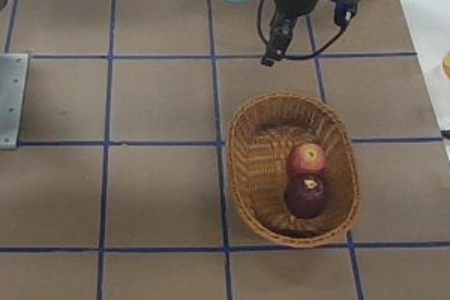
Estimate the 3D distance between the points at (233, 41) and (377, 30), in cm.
35.1
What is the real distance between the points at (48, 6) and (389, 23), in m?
0.84
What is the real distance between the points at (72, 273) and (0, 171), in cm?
27.7
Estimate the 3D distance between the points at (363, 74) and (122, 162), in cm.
59.2
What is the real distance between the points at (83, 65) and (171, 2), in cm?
29.1
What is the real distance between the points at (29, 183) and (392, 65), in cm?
86.2
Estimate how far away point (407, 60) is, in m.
1.29
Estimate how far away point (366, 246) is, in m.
1.06
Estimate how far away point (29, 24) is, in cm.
135.1
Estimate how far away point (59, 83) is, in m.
1.26
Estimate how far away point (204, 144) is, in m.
1.18
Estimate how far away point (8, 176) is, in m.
1.15
